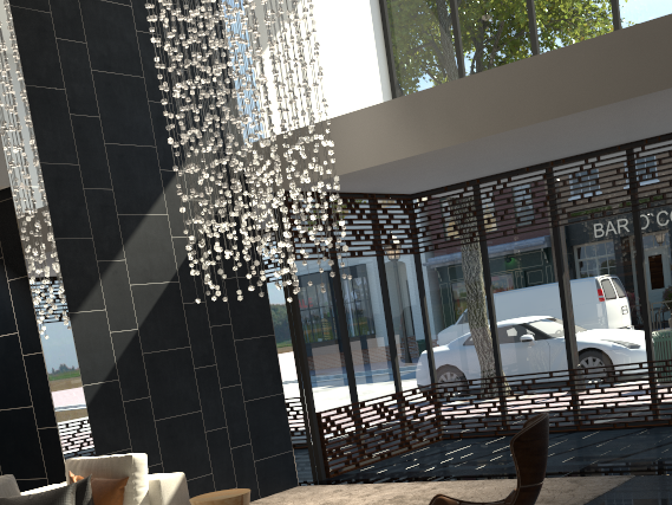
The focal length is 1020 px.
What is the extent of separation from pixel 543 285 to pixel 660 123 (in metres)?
2.21

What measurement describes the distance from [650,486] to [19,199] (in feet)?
16.6

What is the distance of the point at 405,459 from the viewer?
34.5 feet

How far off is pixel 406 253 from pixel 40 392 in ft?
16.4

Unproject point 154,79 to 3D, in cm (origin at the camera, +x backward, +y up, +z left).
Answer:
(-915, 139, 152)

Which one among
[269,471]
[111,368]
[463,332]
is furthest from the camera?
[463,332]

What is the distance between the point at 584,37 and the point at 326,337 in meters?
3.86

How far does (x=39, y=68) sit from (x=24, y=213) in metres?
1.14

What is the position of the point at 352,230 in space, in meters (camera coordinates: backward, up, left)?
(-10.86, 0.21, -0.17)

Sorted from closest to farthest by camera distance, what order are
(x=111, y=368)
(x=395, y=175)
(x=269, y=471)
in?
1. (x=111, y=368)
2. (x=269, y=471)
3. (x=395, y=175)

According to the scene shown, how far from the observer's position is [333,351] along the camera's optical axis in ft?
34.3

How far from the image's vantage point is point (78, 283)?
26.5 feet

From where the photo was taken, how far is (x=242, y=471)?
9.11 m

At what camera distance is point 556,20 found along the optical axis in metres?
10.9

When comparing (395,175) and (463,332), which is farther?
(463,332)

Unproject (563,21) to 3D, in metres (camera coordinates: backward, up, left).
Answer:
(-10.81, 2.21, -2.26)

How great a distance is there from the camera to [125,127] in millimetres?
8784

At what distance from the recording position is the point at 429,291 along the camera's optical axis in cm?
1182

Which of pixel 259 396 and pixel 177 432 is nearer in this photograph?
pixel 177 432

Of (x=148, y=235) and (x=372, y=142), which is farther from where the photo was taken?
(x=372, y=142)

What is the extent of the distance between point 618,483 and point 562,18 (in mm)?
5215

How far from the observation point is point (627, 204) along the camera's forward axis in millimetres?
10407

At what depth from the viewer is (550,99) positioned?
330 inches
